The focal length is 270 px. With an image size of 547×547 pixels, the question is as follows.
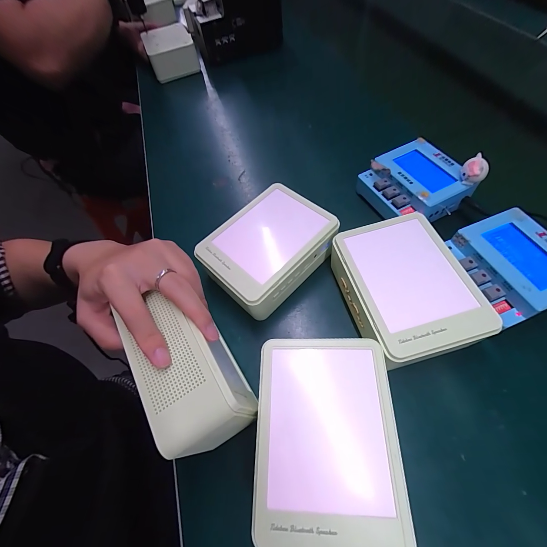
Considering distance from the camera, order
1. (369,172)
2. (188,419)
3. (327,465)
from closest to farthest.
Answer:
(188,419)
(327,465)
(369,172)

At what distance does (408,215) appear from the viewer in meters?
0.291

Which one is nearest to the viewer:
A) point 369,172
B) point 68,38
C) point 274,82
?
point 369,172

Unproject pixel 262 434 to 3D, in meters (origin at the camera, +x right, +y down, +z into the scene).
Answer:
(-0.008, 0.126, 0.210)

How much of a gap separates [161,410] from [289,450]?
3.96 inches

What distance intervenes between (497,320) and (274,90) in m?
0.922

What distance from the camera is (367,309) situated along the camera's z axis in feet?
0.804

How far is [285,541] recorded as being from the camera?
17.2 centimetres

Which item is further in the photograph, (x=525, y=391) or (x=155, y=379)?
(x=525, y=391)

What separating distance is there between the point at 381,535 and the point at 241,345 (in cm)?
18.2

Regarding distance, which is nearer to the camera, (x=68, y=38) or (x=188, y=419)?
(x=188, y=419)

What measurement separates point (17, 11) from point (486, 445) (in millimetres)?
821

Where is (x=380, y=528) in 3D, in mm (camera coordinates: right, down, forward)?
(68, 162, 170)

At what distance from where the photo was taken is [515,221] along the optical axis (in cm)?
28.4

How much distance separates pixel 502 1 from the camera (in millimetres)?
781

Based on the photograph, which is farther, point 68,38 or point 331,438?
point 68,38

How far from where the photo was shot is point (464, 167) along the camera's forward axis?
30.9 centimetres

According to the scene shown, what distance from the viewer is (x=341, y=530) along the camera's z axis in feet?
0.564

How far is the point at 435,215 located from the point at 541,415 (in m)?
0.220

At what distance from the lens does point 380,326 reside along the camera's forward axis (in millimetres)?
236

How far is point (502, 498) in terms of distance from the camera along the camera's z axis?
21.0 cm

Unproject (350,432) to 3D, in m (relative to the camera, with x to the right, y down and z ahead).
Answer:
(0.060, 0.124, 0.208)

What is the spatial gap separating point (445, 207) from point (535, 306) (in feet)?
0.458
